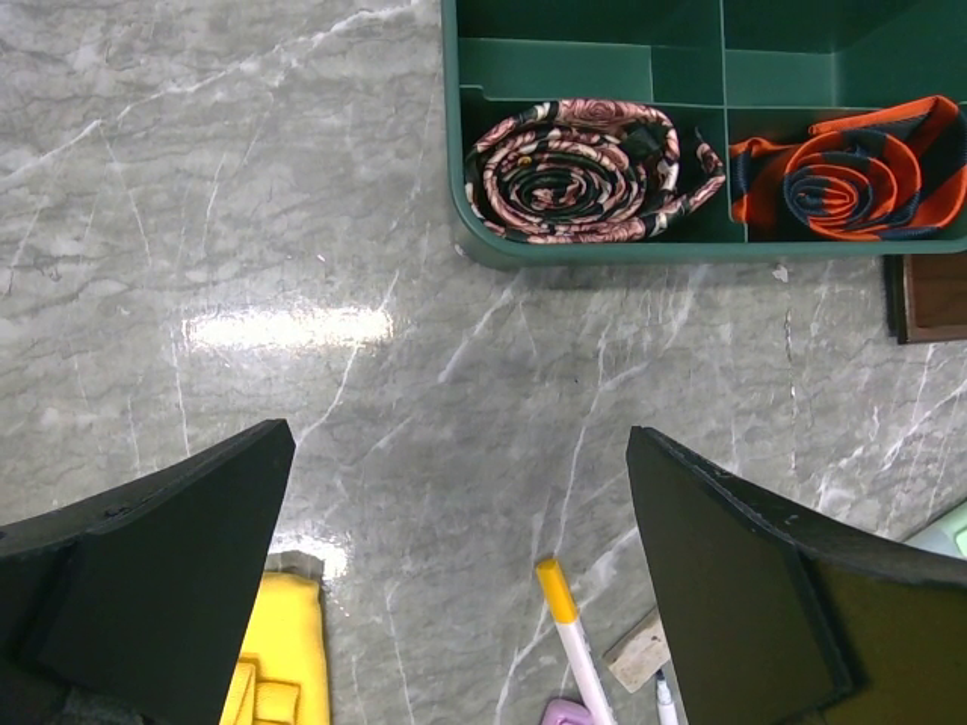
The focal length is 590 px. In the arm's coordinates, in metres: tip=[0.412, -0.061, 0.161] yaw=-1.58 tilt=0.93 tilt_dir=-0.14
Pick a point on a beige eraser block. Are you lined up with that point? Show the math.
Beige eraser block: pixel (639, 656)
Going straight down, the gripper lands at: (419, 412)
Offset right in the picture ≈ 0.115 m
Offset up in the picture ≈ -0.125 m
Picture right, in the arm's axes = (cos(yaw), sin(yaw)) = (cos(-1.58), sin(-1.58)) = (-0.009, -1.000)
Picture up, in the arm's axes = (-sin(yaw), cos(yaw)) = (1.000, -0.009)
Move = offset right × picture right + offset up × picture up = 0.115 × (-0.009, -1.000) + (-0.125) × (1.000, -0.009) = (-0.126, -0.114) m
Goal = tip + move = (0.412, -0.061) + (-0.126, -0.114) = (0.286, -0.175) m
Length of the move = √((-0.126)² + (-0.114)²) = 0.170 m
Lined up (within 0.02 m)? 0.170 ≥ 0.02, so no
